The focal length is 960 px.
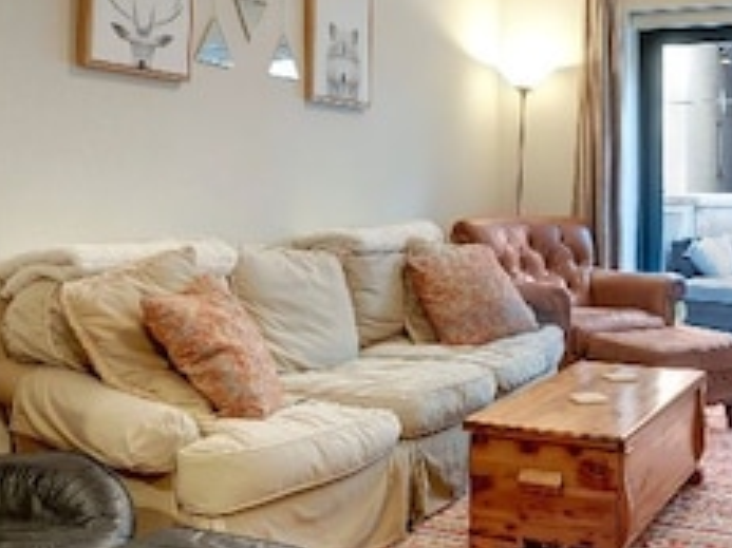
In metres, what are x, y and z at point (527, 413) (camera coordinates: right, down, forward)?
(0.49, 0.41, 2.85)

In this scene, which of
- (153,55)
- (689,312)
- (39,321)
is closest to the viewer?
(39,321)

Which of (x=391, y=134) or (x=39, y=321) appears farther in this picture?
(x=391, y=134)

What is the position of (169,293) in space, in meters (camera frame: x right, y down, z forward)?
(-0.55, 0.04, 2.91)

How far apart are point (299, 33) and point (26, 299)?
1.75 meters

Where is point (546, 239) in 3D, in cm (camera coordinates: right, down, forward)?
(96, -19, 493)

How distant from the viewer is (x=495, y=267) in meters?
4.18

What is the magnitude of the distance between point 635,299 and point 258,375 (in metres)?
2.48

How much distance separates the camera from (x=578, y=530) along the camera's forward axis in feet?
8.67

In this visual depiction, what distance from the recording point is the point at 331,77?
4248 millimetres

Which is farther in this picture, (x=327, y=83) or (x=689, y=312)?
(x=689, y=312)

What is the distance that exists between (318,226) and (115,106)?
121cm

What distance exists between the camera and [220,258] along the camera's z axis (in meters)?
3.34

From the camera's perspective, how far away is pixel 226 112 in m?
3.73

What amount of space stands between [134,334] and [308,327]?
820 millimetres

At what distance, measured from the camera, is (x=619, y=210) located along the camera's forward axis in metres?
5.34

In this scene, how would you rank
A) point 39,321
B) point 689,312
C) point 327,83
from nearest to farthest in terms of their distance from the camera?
1. point 39,321
2. point 327,83
3. point 689,312

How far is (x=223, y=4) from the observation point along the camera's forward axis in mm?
3673

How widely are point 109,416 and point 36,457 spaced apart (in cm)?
29

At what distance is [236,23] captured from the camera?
147 inches

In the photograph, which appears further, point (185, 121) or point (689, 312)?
point (689, 312)

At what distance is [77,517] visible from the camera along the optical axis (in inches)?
88.0

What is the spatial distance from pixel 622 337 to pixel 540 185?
5.57 feet
